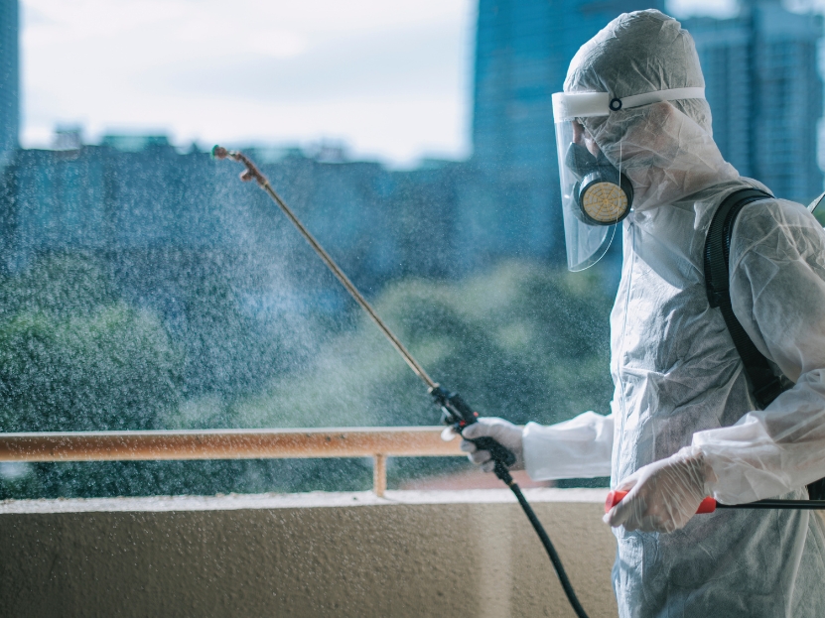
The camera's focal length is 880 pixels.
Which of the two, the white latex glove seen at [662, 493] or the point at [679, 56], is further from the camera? point at [679, 56]
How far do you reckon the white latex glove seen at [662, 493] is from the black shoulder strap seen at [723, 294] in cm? 27.6
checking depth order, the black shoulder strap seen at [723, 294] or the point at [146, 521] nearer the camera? black shoulder strap seen at [723, 294]
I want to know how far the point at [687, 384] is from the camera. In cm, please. 120.5
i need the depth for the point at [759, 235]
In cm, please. 113.4
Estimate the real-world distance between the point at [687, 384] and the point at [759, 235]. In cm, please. 22.6
